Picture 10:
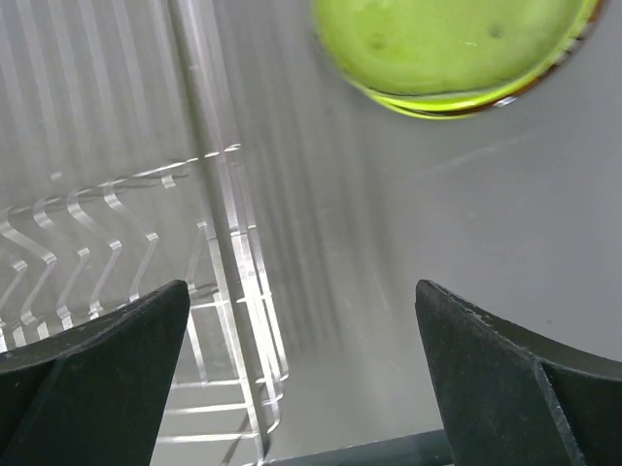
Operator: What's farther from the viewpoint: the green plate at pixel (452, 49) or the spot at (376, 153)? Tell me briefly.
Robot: The spot at (376, 153).
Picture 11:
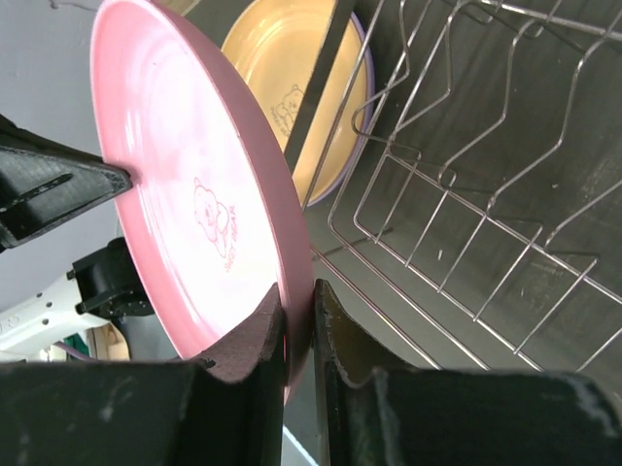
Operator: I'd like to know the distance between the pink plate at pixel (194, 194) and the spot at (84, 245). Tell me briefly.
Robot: Around 66.7 cm.
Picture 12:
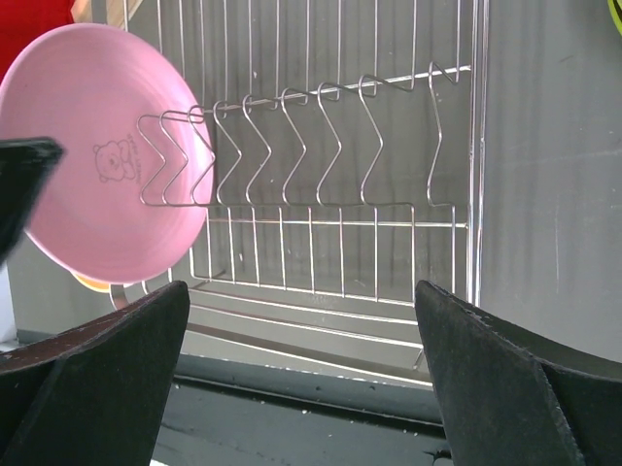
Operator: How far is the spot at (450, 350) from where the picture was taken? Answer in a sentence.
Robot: I'd estimate 11.3 cm.
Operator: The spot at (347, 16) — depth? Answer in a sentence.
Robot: It's roughly 32.4 cm from the lens.
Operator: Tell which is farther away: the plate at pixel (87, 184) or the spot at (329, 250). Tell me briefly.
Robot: the spot at (329, 250)
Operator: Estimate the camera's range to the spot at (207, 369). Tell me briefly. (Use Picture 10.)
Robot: 32.4 cm or so.
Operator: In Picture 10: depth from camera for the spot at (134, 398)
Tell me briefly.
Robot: Close to 10.2 cm.
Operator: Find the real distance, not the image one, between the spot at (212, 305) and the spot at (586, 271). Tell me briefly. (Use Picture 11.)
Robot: approx 21.9 cm
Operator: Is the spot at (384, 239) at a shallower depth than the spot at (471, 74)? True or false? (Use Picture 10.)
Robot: False.
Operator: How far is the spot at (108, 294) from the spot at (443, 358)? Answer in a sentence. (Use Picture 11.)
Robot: I get 36.0 cm.
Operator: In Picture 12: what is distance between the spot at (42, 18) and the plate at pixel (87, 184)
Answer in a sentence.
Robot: That's roughly 23.7 cm.
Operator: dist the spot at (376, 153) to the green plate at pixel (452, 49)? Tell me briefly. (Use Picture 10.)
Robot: ~8.1 cm
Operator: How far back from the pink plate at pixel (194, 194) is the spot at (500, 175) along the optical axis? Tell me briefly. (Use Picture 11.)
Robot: by 5.6 cm
